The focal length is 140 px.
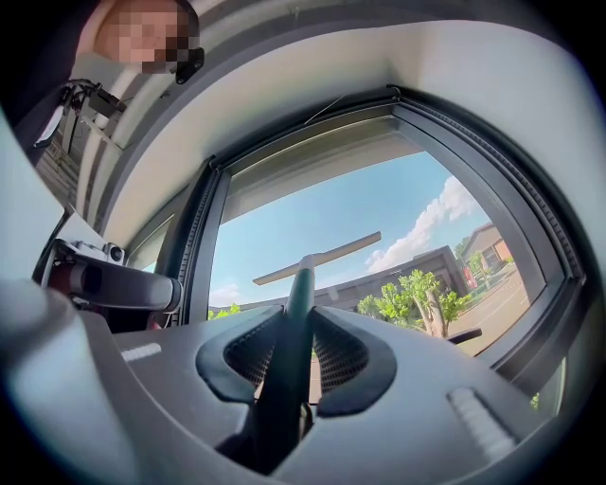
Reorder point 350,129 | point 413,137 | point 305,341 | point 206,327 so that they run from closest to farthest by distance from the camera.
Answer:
point 206,327 → point 305,341 → point 413,137 → point 350,129

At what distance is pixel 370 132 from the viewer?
0.503 meters

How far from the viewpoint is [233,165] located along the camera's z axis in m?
0.533

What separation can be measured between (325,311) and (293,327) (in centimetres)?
2.6

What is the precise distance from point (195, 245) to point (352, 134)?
2.363 ft

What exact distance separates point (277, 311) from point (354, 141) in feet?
2.320

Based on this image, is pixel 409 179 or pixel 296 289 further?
pixel 409 179

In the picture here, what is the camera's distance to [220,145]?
0.549 meters

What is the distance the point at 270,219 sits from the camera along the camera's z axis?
0.500 metres

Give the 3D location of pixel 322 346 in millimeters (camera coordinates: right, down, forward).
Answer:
(15, 71, 82)

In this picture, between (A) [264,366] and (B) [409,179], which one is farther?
(B) [409,179]

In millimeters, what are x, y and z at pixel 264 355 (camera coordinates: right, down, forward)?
(-22, 74, 75)

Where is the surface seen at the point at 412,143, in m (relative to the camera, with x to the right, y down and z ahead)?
(0.439, -0.370, 0.409)

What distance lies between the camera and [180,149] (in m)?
0.499

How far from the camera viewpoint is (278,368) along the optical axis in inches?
2.61

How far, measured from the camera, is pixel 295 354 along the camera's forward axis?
74mm

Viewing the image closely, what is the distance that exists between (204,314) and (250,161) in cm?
57.9

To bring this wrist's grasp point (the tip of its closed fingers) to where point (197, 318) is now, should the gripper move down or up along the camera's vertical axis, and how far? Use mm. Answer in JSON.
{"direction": "down", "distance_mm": 130}

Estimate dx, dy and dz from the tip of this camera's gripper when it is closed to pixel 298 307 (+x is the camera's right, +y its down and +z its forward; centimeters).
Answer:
(0.7, 0.1, 0.0)

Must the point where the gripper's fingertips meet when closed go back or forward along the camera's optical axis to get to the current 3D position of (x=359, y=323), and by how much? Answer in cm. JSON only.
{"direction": "back", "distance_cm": 3.7}

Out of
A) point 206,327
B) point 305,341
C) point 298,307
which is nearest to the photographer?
point 206,327

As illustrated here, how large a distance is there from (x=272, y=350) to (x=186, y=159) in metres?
0.861

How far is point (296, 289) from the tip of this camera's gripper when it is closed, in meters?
0.020

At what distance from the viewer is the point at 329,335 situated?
75 millimetres

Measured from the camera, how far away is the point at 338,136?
0.530 m

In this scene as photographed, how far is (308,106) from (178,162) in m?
0.675
